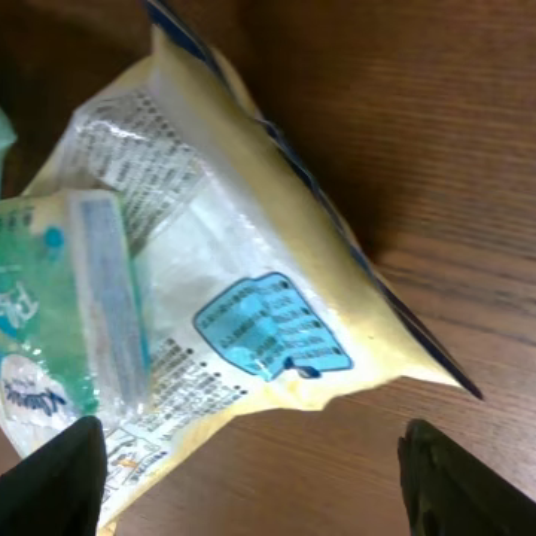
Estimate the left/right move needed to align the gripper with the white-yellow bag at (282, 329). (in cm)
0.9 cm right
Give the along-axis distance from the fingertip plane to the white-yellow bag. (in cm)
4.7 cm
